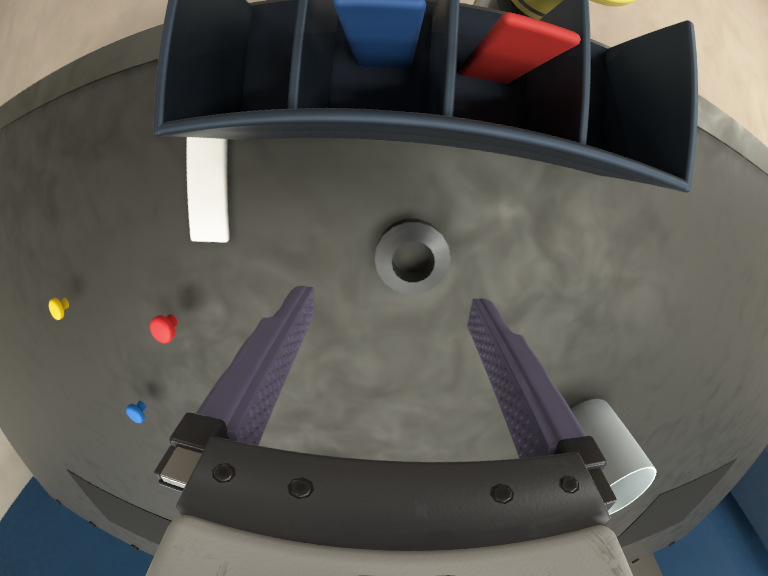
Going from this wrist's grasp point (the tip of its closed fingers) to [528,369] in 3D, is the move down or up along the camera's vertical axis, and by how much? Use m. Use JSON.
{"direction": "down", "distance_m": 0.019}

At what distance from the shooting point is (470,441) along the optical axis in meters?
0.381

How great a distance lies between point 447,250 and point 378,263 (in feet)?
0.193

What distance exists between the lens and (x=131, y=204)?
0.272 metres

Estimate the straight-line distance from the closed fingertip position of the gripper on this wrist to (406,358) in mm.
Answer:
177

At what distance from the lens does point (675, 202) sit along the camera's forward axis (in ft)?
0.845

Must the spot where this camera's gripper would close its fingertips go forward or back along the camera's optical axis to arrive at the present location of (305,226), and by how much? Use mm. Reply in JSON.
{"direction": "forward", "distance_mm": 115}

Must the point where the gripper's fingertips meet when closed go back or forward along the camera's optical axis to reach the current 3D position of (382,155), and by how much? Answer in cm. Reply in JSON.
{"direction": "forward", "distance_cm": 9.1}

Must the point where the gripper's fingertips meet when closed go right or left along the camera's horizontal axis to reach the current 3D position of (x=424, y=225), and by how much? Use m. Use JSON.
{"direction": "right", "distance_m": 0.028}

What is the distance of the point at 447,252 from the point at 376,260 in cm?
6.0

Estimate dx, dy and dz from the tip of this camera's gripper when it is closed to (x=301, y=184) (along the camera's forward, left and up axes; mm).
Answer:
(101, 76, 99)

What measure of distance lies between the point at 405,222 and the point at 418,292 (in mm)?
62

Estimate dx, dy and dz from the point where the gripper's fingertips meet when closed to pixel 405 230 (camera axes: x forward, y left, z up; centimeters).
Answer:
(9.3, -1.3, 5.6)

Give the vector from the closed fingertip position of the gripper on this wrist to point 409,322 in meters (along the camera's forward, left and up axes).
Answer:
(0.149, -0.020, -0.024)

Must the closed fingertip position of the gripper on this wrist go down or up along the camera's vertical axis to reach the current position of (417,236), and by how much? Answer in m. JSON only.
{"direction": "up", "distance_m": 0.051}

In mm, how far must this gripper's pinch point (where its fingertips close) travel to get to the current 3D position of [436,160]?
153

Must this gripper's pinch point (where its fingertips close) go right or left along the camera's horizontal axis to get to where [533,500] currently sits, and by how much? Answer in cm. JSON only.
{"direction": "right", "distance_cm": 2.4}

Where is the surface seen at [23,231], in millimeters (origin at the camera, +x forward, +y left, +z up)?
(279, 557, 87)

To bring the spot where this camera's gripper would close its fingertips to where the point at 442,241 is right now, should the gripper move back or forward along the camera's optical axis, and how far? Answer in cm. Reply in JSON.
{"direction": "forward", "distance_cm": 9.8}

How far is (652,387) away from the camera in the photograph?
355 millimetres
